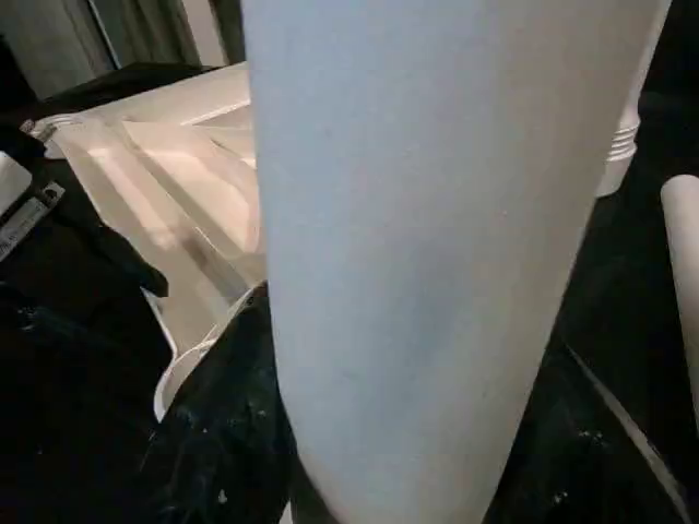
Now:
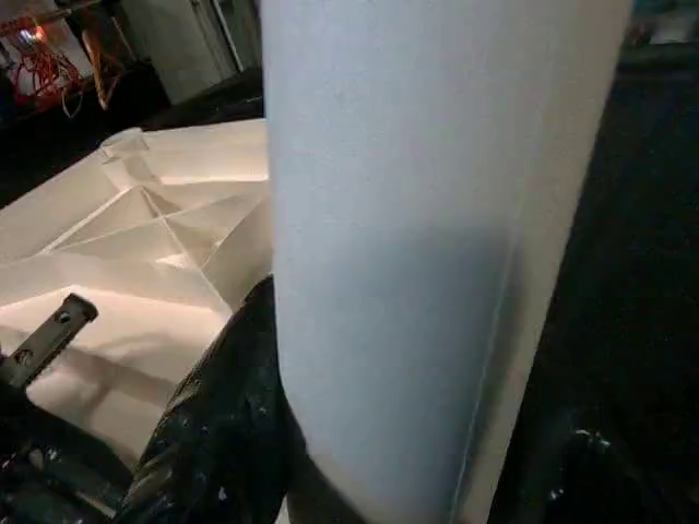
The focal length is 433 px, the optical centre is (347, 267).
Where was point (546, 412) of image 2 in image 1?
on the gripper
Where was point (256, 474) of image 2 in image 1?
on the gripper
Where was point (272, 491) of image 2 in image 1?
on the gripper
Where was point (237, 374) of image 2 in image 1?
on the gripper
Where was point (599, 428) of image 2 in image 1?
on the gripper
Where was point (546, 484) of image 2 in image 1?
on the gripper
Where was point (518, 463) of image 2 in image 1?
on the gripper
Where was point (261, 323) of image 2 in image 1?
on the gripper
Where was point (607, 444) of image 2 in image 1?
on the gripper
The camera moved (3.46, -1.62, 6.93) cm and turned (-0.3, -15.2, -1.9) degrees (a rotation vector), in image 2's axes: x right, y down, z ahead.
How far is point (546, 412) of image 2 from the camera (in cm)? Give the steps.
Same point in image 1: it moves with the camera, so can't triangulate
Estimated depth ≈ 6.6 cm
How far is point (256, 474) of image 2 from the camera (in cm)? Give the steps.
Same point in image 1: it moves with the camera, so can't triangulate
Estimated depth ≈ 6.5 cm
